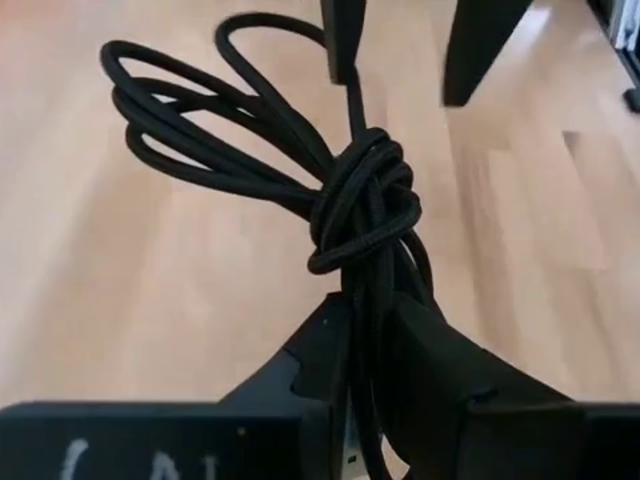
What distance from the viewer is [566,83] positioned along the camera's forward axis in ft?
1.281

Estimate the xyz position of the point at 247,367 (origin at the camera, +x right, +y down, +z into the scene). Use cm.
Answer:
(-3.5, 6.2, 21.0)

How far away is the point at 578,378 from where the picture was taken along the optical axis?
0.741 feet

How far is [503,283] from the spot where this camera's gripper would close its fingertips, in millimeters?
176

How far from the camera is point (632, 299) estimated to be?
26.0 centimetres

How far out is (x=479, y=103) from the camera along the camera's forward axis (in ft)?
1.173

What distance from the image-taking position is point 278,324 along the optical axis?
0.224 meters

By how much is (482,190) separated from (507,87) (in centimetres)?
13.5

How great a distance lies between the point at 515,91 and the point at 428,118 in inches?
3.89

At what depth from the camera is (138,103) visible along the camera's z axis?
0.104 metres

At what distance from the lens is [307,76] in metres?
0.350

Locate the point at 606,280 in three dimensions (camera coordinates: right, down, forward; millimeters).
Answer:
(179, 25, 266)

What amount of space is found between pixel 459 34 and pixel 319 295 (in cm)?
14.8

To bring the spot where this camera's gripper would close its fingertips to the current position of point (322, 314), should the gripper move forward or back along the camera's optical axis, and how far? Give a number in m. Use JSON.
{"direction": "back", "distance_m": 0.017}

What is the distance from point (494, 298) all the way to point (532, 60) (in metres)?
0.277

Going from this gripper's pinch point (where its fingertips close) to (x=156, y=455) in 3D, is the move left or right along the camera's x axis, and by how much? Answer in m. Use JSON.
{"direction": "left", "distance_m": 0.025}

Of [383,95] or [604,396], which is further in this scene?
[383,95]

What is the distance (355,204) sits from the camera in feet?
0.334

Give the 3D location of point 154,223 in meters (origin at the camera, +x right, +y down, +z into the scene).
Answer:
(-0.097, -0.010, 0.253)

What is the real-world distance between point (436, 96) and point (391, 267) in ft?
0.975

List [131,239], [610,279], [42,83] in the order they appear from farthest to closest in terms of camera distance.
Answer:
[42,83]
[610,279]
[131,239]

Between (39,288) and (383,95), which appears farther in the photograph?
(383,95)

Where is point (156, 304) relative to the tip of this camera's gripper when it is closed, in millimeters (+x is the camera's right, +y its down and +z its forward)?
(-96, 13, 114)

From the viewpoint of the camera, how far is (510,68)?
0.393m

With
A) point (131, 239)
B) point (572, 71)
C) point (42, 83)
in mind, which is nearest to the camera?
point (131, 239)

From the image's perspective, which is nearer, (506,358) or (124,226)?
(506,358)

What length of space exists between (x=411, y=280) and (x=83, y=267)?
0.639 feet
